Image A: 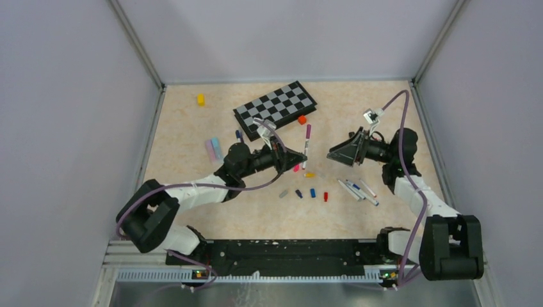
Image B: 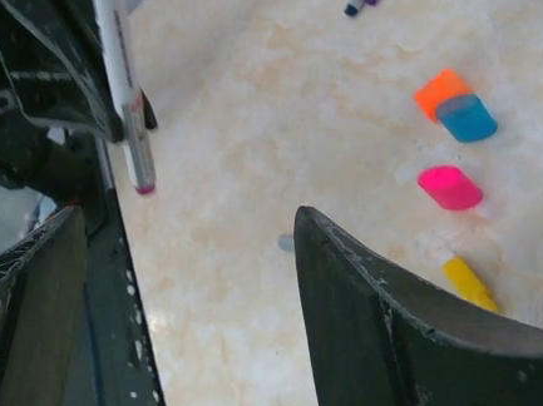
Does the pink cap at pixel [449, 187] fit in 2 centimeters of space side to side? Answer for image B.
no
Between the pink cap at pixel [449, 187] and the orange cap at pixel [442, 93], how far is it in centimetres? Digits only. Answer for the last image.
7.8
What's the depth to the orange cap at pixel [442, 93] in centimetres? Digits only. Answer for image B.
35.2
